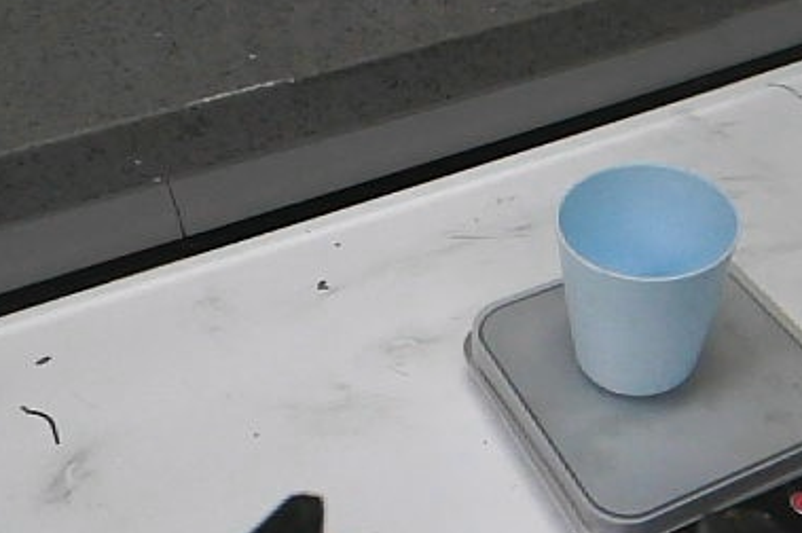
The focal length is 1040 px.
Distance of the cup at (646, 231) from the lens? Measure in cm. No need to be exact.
The cup at (646, 231) sits 46 cm from the camera.
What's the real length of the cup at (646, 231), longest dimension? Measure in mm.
Measured along its longest side, the cup at (646, 231) is about 99 mm.
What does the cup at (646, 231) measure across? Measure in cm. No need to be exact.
From the image, the width of the cup at (646, 231) is estimated at 6 cm.
